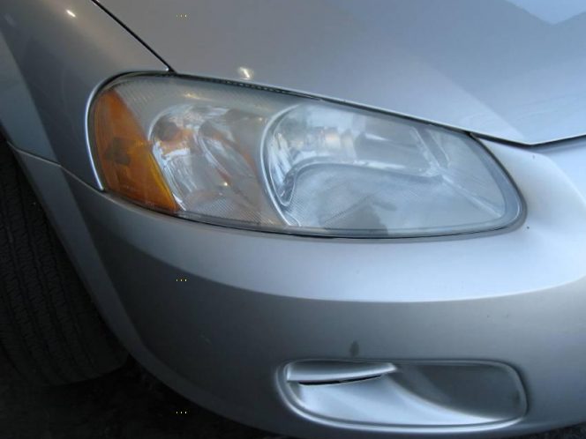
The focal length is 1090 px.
| camera range to the amber turn signal lens at (127, 155) | 1.32 m |
| Euclidean distance the headlight assembly at (291, 164) to the amber turn signal lens at (127, 155) | 0.20 m |
